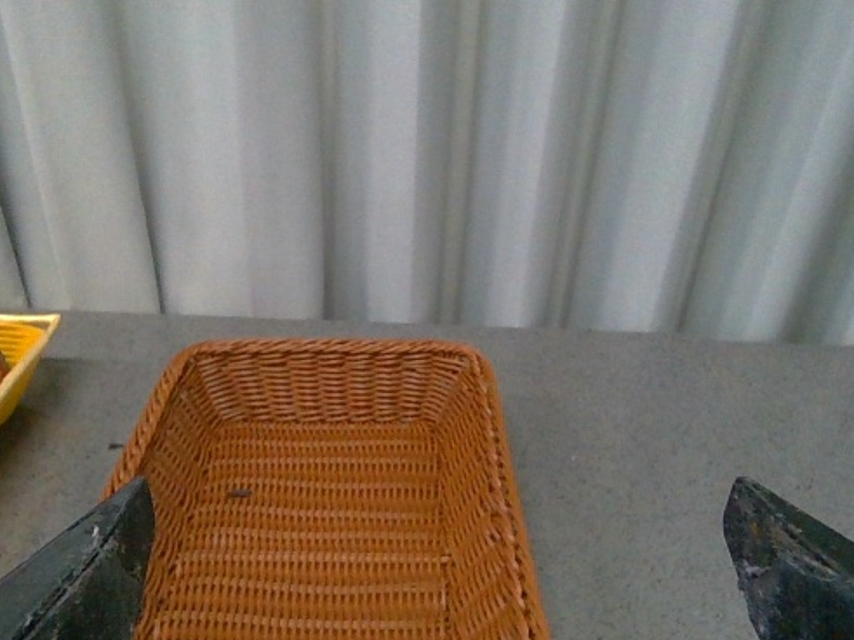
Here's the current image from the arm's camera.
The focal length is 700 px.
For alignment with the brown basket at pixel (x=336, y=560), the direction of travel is left.
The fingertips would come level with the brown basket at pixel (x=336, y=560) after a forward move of 23.1 centimetres.
